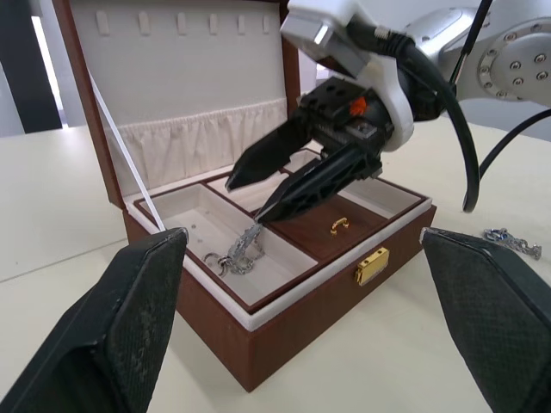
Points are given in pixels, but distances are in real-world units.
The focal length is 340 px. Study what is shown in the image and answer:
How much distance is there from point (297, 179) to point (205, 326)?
0.374ft

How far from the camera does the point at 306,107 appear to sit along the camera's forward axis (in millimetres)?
233

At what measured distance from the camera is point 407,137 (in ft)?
0.691

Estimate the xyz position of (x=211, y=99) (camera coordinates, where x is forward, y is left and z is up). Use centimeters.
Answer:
(34.5, 6.6, 10.8)

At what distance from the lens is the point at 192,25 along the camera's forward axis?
311 mm

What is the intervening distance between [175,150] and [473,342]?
0.992 ft

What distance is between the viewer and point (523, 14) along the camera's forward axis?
7.78 inches

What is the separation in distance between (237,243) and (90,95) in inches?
6.07

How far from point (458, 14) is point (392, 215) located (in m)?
0.176

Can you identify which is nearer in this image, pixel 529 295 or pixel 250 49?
pixel 529 295

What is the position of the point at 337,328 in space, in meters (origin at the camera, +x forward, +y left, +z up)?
(0.256, -0.045, -0.092)

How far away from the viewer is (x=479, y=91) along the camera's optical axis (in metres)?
0.233

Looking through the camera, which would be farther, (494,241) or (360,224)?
(494,241)

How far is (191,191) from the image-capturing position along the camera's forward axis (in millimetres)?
321

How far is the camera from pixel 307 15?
0.170 meters

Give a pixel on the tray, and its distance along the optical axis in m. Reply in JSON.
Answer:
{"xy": [339, 237], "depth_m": 0.252}

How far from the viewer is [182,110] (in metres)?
0.326

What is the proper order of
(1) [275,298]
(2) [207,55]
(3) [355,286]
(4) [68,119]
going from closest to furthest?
1. (1) [275,298]
2. (3) [355,286]
3. (2) [207,55]
4. (4) [68,119]
